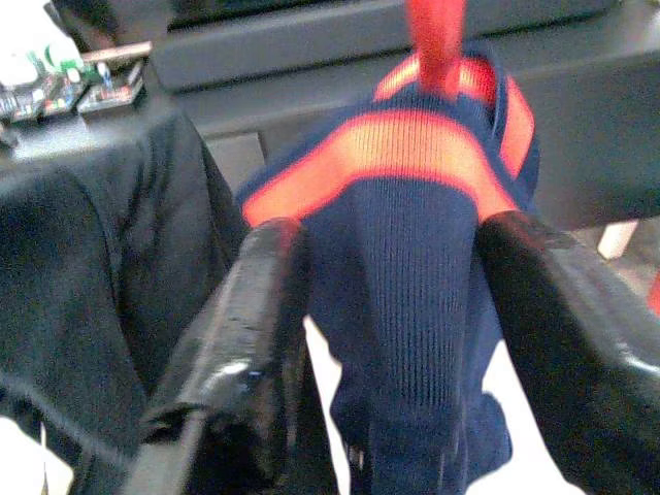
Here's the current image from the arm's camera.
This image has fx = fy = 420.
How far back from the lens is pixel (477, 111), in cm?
I'd say 9.9 cm.
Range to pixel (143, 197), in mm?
I'd estimate 194 mm.
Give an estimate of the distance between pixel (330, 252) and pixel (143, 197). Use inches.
Approximately 5.1 in.
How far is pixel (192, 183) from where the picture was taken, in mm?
Depth: 226 mm.
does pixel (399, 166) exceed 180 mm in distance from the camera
no
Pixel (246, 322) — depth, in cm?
6.1 cm from the camera.
